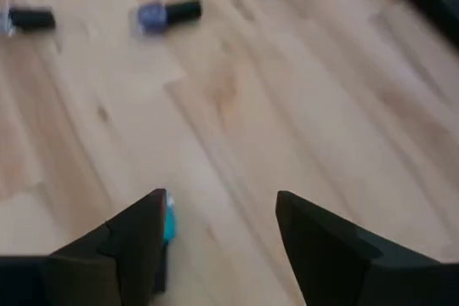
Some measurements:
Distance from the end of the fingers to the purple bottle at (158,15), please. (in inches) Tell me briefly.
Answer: It's 7 inches.
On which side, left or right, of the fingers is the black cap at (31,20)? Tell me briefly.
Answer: Hmm, left.
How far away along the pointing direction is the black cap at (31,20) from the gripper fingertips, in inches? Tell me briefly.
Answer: That'd be 6 inches.
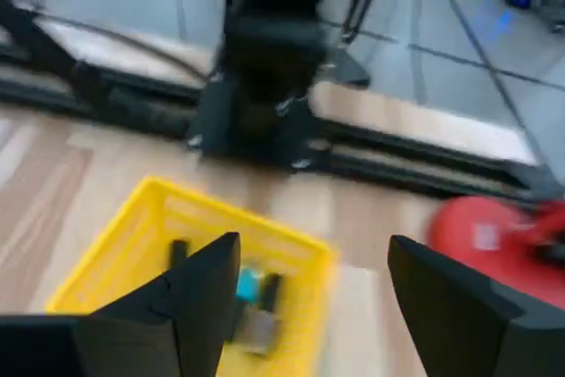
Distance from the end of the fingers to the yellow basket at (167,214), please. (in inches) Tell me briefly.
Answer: It's 7 inches.
